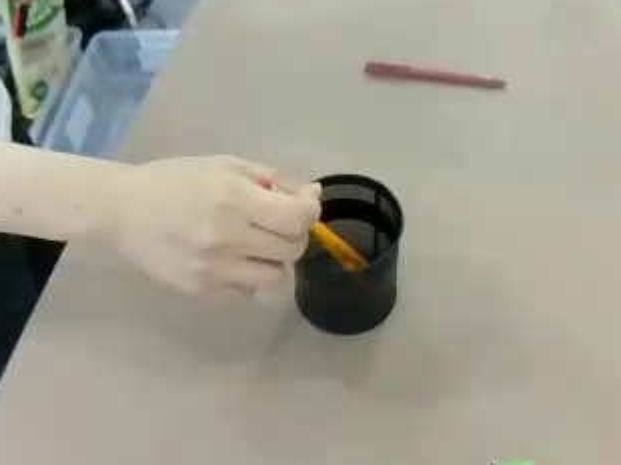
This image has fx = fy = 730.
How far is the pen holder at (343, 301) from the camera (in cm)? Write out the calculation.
True size ≈ 12.3 cm
Opposite edges: (340, 334), (356, 174)
Size in pixels = sqrt((356 - 340)^2 + (334 - 174)^2) = 161 px
Depth = focal length * true size / size in pixels = 730 * 12.3 / 161 = 55.8 cm
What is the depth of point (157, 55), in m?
1.900
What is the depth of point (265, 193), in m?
0.425
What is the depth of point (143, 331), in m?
0.587
